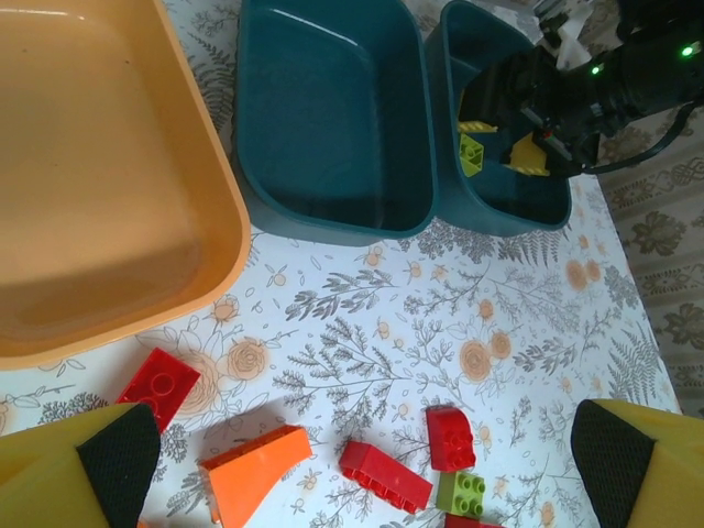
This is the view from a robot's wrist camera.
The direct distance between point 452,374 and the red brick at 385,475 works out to 12.5 cm.
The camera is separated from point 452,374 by 39.2 cm.
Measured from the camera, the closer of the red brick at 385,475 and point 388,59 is the red brick at 385,475.
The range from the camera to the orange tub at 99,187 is 27.8 cm.
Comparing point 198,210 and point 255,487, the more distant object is point 198,210.
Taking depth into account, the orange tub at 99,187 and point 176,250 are 6.2 cm apart.
